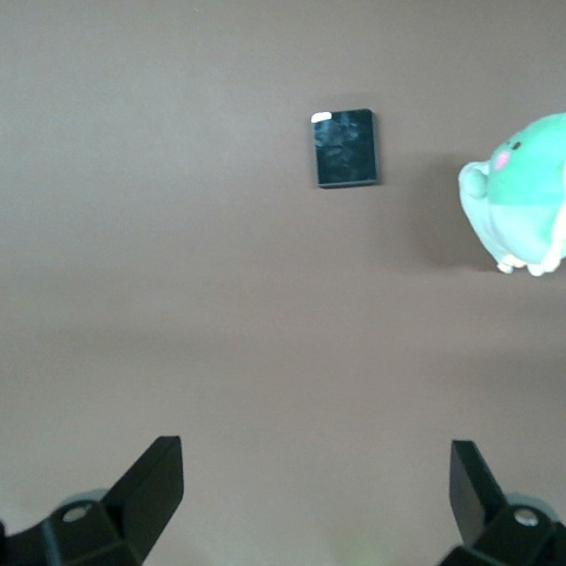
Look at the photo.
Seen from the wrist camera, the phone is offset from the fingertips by 1 cm right.
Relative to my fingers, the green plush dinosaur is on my right.
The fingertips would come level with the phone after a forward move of 39 cm.
